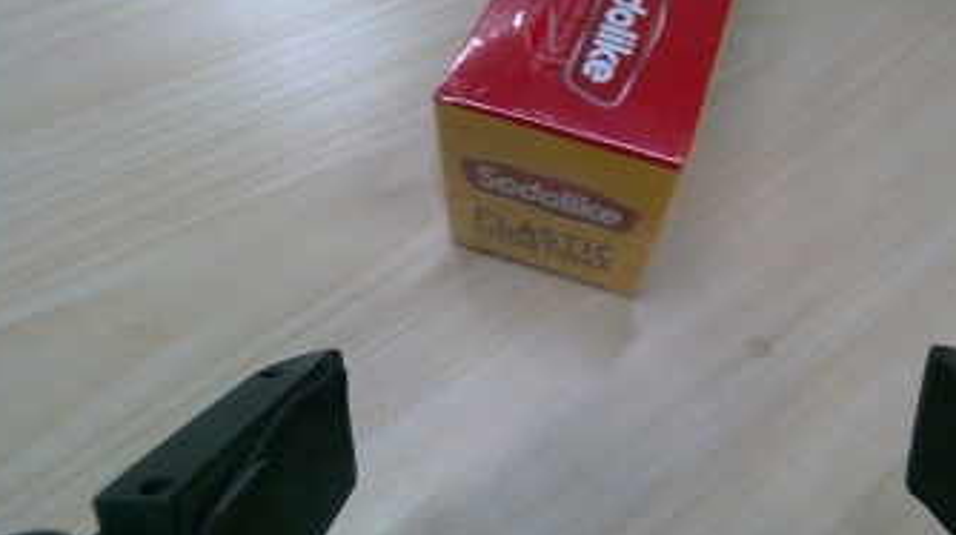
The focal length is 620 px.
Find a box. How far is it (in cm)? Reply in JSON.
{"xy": [571, 92], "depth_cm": 12.9}
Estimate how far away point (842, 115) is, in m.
0.203
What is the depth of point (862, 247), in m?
0.180
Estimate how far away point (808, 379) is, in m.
0.159
